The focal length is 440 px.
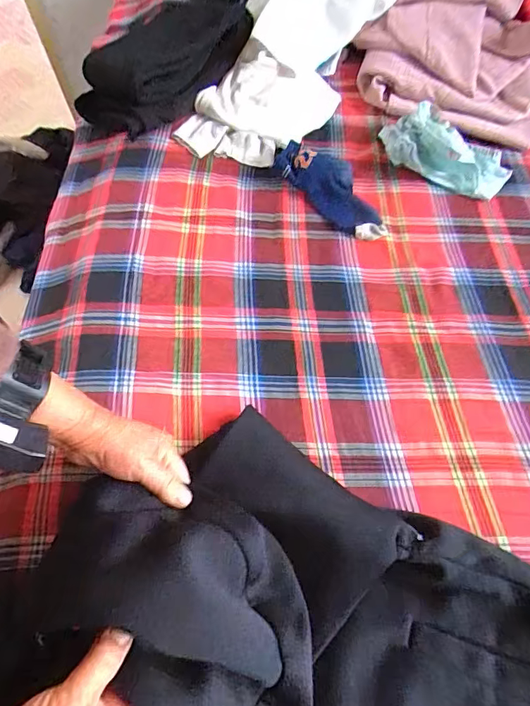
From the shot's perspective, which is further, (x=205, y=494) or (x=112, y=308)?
(x=112, y=308)

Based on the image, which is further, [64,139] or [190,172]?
[64,139]

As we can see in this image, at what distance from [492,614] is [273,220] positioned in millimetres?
511

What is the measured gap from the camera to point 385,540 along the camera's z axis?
36.2 centimetres

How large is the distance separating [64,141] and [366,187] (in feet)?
3.655

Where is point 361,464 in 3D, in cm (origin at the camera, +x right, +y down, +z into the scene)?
(10.2, 11.8, 45.9)

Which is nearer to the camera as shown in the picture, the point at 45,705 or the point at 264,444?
the point at 45,705

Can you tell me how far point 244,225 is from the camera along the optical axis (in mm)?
604

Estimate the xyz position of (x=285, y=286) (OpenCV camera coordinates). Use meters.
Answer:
(0.027, -0.085, 0.556)

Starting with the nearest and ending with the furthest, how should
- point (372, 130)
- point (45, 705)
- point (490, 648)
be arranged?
1. point (45, 705)
2. point (490, 648)
3. point (372, 130)

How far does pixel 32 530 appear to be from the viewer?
409mm

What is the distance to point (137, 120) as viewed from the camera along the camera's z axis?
673 mm

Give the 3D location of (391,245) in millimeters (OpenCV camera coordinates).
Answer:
(173, -147, 594)

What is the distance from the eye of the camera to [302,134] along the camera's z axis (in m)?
0.725

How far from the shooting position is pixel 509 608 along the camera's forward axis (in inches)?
14.63

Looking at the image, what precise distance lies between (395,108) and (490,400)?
50.7 cm

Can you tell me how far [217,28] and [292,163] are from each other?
309mm

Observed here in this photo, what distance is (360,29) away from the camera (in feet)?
2.422

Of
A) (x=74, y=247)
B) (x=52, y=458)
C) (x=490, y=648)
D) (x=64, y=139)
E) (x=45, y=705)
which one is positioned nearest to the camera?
(x=45, y=705)

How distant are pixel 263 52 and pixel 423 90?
0.884 feet

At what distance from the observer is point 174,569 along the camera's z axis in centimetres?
30.5

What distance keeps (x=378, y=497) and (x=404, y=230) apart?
365 mm

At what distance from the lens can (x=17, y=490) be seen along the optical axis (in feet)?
1.438
